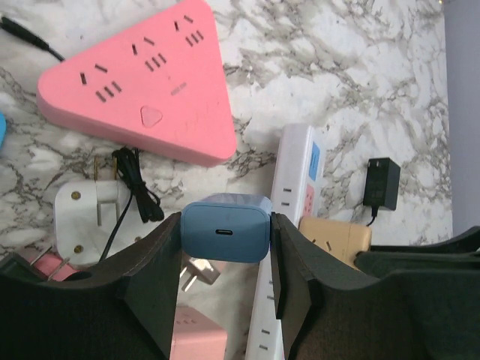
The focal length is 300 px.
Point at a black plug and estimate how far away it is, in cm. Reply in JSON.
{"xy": [380, 195], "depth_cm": 42.1}
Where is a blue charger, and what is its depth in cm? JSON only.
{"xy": [226, 226], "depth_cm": 13.5}
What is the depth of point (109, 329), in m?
0.063
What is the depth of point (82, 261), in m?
0.195
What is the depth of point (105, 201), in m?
0.206
